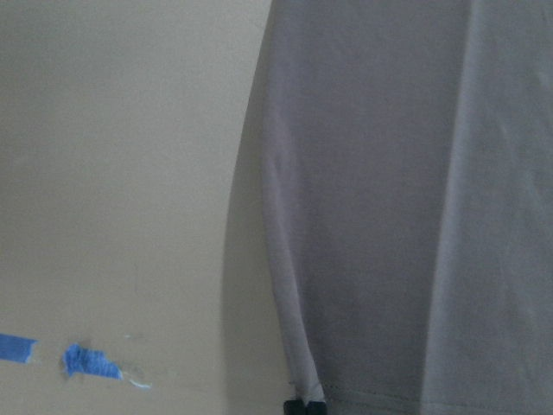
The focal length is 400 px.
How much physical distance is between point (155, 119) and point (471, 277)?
0.18m

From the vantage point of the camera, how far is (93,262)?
0.18 m

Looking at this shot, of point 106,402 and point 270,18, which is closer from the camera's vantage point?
point 106,402

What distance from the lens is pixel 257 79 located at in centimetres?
20.0

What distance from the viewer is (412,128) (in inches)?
8.33

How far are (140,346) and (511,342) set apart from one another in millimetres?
188

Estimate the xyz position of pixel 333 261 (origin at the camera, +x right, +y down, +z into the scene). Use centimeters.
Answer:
(2.8, 2.6, 19.8)

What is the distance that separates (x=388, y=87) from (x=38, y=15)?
173mm

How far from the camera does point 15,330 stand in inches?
6.78

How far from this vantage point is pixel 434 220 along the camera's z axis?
8.24 inches

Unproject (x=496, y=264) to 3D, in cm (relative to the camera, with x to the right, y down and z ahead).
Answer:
(11.6, 2.9, 21.3)

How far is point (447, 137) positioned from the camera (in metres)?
0.21

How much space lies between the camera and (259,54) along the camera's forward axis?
201mm

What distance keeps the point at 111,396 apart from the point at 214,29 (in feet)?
0.58

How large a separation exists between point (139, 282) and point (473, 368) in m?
0.17

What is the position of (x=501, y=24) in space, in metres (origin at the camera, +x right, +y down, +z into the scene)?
(0.126, -0.104, 0.225)

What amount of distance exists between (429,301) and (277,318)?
7.9 cm

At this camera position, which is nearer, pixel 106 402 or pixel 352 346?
pixel 106 402

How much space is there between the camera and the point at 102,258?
7.12 inches

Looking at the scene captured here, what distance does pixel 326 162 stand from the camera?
202mm
